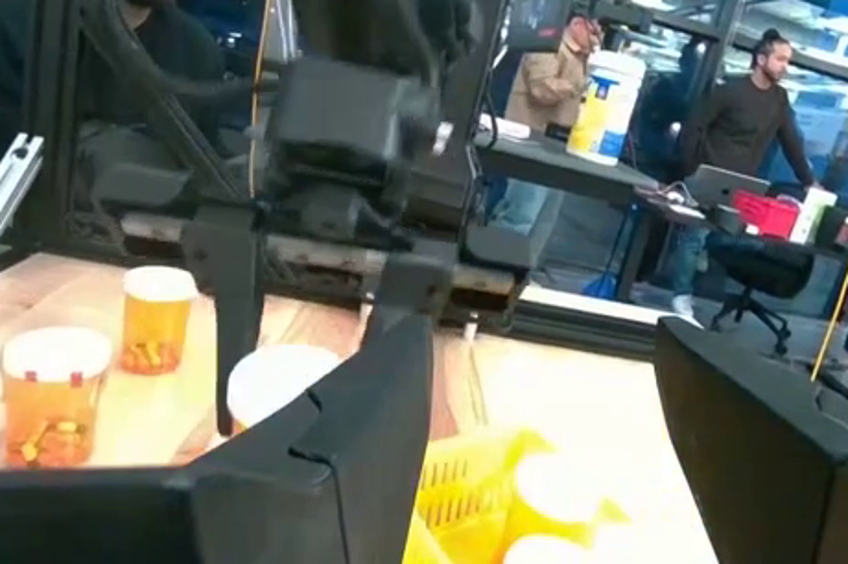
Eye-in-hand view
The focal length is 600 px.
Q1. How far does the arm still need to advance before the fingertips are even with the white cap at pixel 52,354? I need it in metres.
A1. about 0.166 metres

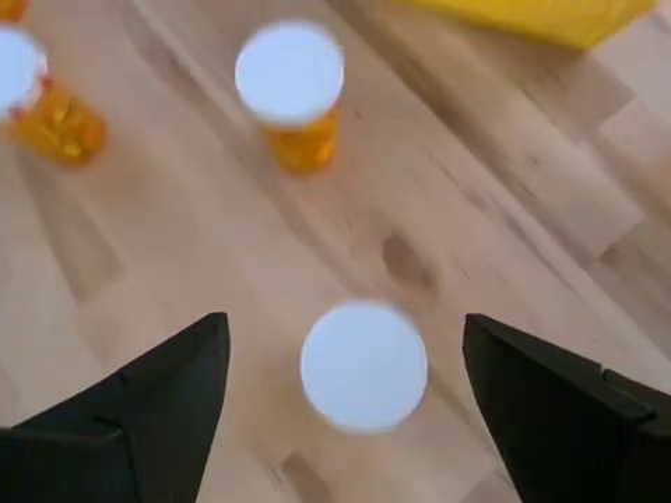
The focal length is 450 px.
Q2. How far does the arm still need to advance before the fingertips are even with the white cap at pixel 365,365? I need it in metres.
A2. about 0.041 metres

